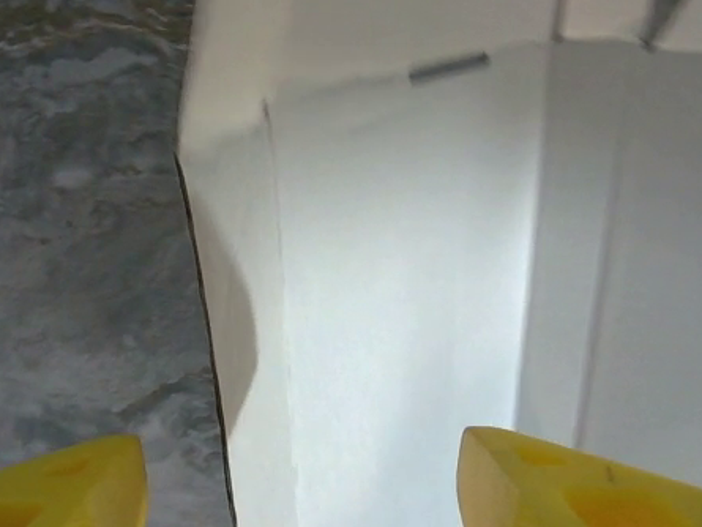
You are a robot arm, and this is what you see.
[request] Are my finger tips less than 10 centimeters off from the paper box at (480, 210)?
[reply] no
